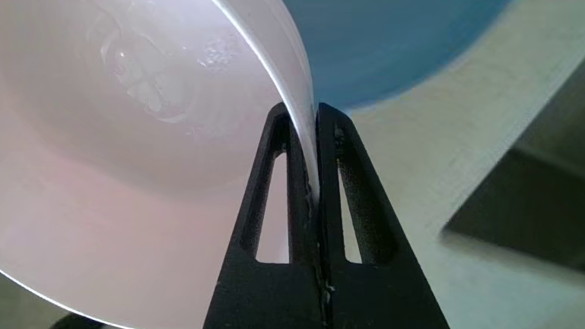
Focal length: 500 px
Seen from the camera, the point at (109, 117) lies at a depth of 20.3 cm.
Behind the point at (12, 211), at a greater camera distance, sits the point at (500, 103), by 11.8 cm.
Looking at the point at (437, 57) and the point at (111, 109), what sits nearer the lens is the point at (111, 109).
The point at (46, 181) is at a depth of 19.6 cm.
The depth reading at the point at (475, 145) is 31.5 cm.
